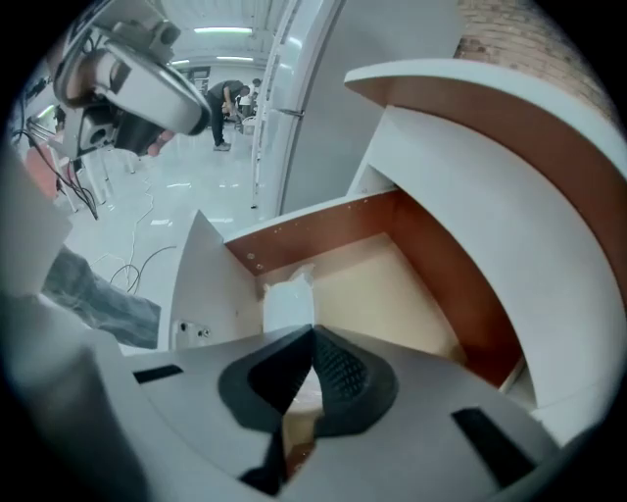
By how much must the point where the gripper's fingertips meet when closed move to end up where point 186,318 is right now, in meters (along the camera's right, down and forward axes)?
(-0.095, 0.000, -0.017)

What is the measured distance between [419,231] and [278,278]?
24.6 cm

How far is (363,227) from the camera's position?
0.826 ft

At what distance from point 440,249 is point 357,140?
0.478 m

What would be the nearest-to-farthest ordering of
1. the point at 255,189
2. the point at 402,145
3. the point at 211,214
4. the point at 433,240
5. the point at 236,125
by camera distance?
the point at 402,145, the point at 433,240, the point at 255,189, the point at 211,214, the point at 236,125

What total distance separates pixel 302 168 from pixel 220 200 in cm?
132.9

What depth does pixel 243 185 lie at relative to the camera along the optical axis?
4.834 feet

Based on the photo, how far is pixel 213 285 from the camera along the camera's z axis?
13.8cm

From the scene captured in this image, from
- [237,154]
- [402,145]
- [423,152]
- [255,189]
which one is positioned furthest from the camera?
[237,154]

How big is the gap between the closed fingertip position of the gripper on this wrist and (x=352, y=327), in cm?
12.3

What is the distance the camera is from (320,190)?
0.573 metres

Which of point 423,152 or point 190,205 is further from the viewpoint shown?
point 190,205

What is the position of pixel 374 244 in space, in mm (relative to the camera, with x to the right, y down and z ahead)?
(112, -13, 268)

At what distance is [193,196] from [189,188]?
0.256 metres

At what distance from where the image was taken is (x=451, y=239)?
0.493 ft

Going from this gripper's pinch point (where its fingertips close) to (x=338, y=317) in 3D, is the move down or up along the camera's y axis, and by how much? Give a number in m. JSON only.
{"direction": "down", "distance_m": 0.045}

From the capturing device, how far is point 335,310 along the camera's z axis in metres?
0.215

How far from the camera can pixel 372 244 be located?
0.269 metres

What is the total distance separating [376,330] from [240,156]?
2.563 m

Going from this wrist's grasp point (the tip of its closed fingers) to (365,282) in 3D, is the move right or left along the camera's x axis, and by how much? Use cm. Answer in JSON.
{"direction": "right", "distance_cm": 8.9}

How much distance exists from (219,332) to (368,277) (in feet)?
0.718

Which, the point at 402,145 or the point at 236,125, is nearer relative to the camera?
the point at 402,145

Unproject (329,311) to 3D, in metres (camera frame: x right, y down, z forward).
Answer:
(0.022, 0.091, 0.216)

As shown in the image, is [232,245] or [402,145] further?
[232,245]

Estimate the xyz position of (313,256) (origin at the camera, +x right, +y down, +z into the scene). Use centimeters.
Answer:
(-0.4, 0.9, 26.9)

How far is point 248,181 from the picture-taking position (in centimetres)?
151.4

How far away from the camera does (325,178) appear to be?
53.6 cm
